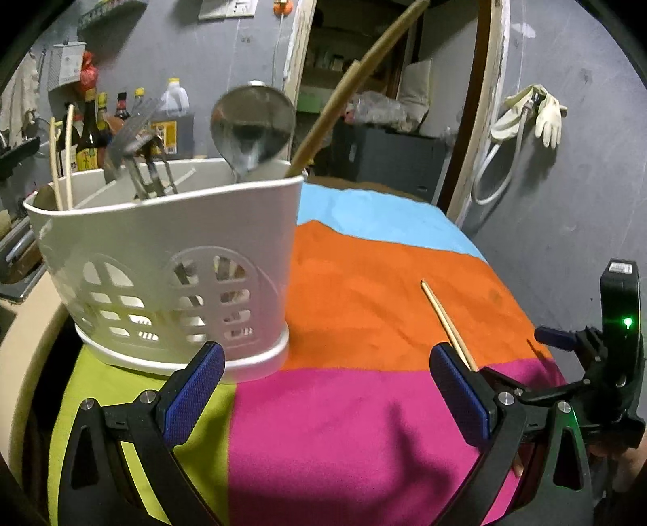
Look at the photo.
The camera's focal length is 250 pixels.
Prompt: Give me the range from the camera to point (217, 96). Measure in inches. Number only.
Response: 20.8

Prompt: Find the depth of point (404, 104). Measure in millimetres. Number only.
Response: 1357

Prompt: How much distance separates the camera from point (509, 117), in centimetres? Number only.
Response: 54.7

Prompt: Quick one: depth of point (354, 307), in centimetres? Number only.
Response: 22.1

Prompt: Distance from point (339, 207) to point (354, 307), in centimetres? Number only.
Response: 19.2

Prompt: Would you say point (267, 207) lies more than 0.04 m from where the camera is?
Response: yes

